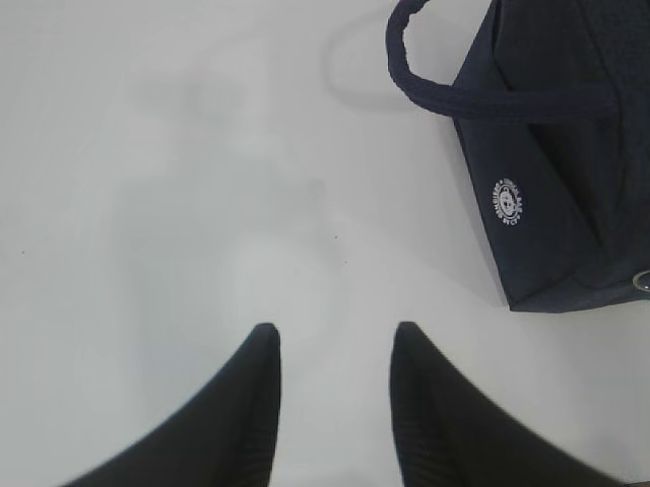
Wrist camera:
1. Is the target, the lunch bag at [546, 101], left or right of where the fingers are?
Easy: right.
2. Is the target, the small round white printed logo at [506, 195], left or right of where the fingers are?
Easy: right.
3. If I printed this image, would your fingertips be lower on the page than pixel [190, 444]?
No.
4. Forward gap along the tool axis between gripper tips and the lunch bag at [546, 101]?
Approx. 15.3 centimeters.
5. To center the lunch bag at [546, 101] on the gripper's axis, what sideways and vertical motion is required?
It's 10.6 centimeters right and 4.1 centimeters up.
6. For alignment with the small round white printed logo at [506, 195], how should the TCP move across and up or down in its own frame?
Shift 12.7 centimeters right and 3.6 centimeters down.
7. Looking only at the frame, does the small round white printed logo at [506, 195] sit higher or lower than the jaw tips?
In the frame, the small round white printed logo at [506, 195] appears higher than the jaw tips.
